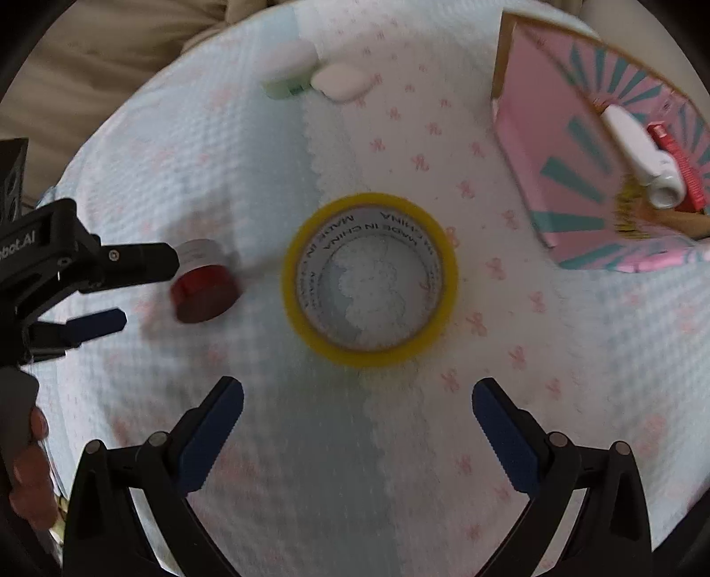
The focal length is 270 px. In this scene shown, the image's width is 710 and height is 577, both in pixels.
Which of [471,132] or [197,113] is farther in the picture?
[197,113]

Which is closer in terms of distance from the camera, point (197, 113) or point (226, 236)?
point (226, 236)

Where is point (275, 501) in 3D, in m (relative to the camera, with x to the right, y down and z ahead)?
(-0.058, 0.146, 0.155)

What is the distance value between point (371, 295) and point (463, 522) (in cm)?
17.2

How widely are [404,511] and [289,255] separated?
0.590 feet

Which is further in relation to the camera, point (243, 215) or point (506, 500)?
point (243, 215)

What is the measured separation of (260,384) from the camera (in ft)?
0.563

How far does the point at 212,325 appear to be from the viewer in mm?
185

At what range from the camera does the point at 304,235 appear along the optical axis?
0.147 metres

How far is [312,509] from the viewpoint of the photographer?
0.150 meters

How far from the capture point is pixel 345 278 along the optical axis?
0.562 ft

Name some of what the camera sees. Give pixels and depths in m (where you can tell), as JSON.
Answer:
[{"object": "pink cardboard box", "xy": [573, 147]}, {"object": "white-lidded green jar", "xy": [285, 66]}, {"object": "red tube", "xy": [689, 177]}, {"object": "yellow tape roll", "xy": [370, 280], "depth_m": 0.168}, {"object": "white bottle", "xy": [634, 147]}, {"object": "small white case", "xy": [339, 79], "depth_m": 0.188}]

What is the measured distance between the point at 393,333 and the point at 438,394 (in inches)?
1.82

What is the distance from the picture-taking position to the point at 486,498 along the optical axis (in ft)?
0.427

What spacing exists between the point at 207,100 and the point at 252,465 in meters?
0.403

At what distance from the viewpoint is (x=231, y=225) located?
19.5cm

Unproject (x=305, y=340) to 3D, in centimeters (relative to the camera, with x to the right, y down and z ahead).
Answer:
(-2.7, 2.1, 14.8)

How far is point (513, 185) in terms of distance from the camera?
156 mm
